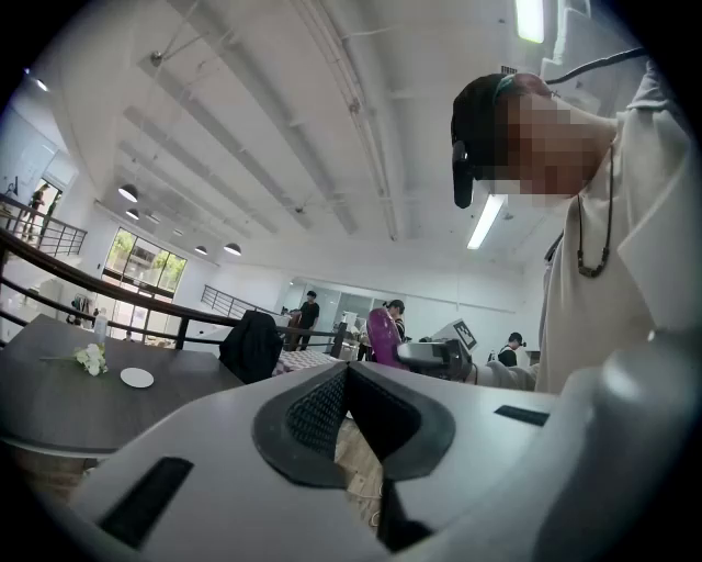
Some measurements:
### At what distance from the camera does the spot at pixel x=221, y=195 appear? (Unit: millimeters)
3757 millimeters

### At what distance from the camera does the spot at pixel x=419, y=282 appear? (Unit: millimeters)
3453 millimeters

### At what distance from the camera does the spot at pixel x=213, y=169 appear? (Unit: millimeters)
2970 millimeters

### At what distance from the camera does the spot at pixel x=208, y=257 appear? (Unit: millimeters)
6049 millimeters

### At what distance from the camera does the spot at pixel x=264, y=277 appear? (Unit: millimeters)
5361 millimeters

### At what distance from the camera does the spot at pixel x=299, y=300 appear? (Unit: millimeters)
5881 millimeters

